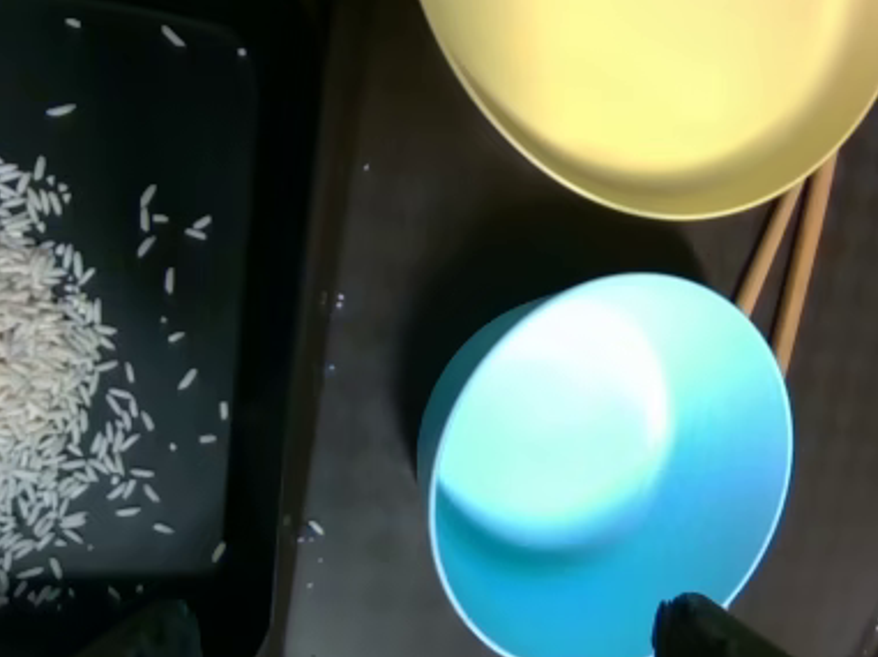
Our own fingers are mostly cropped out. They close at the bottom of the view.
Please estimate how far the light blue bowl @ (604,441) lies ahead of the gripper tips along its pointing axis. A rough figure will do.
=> Looks like 6 inches.
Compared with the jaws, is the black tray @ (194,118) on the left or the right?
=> Hmm, left.
